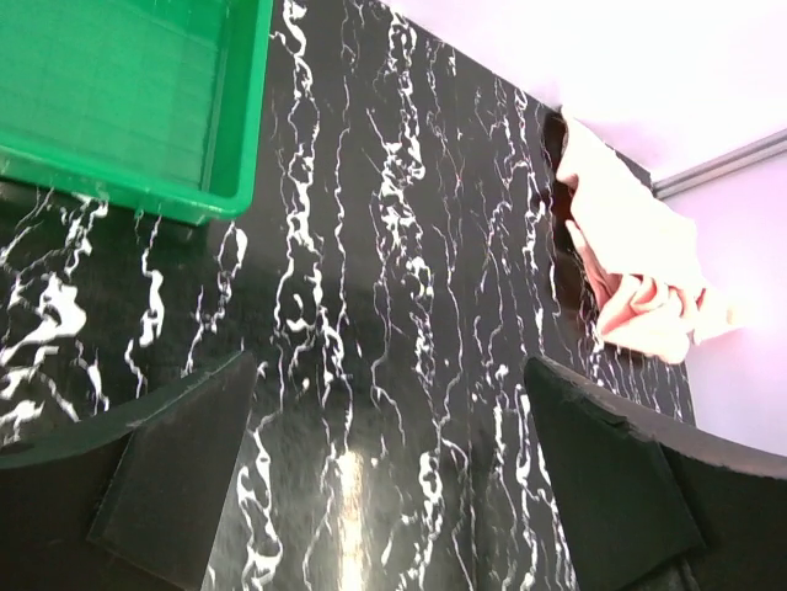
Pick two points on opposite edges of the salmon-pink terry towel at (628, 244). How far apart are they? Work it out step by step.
Actual size ≈ 38.5 cm
Edge pixels: (564, 117), (684, 355)
Size in the image = √((684 - 564)² + (355 - 117)²) = 267 px
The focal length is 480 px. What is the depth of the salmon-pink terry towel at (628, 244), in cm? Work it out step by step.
Distance = focal length × actual size / size in the image = 480 × 38.5 / 267 = 69.2 cm
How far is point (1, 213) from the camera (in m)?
0.29
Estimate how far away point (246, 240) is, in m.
0.38
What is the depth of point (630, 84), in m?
0.69
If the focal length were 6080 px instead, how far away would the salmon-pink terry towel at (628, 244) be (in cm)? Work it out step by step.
Distance = focal length × actual size / size in the image = 6080 × 38.5 / 267 = 876.7 cm
